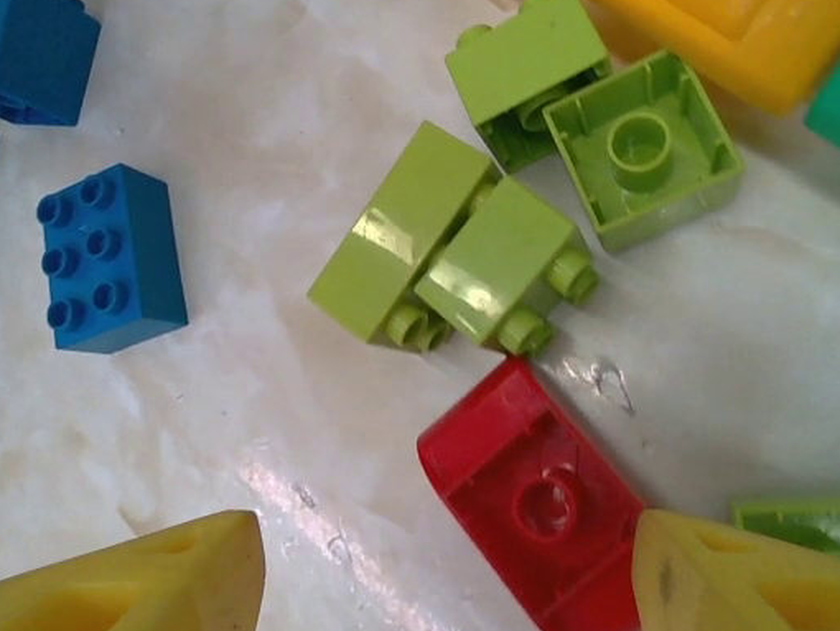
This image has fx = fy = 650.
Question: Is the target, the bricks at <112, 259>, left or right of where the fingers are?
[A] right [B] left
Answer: [B]

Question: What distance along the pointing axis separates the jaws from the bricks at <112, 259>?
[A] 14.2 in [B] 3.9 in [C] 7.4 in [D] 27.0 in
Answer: [B]

